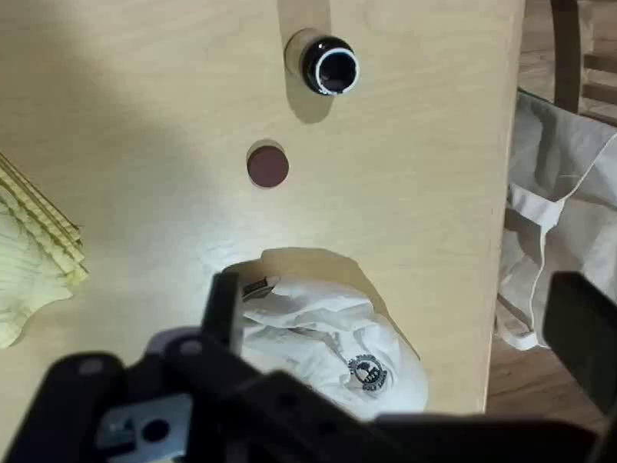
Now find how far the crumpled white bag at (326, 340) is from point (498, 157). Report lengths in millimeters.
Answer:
277 millimeters.
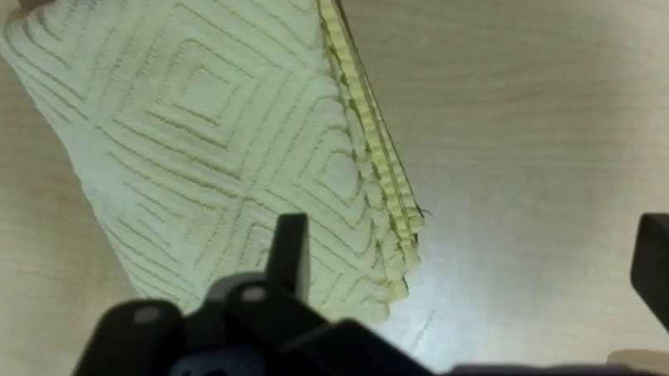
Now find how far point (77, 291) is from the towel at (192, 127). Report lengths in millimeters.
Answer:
156 millimeters.
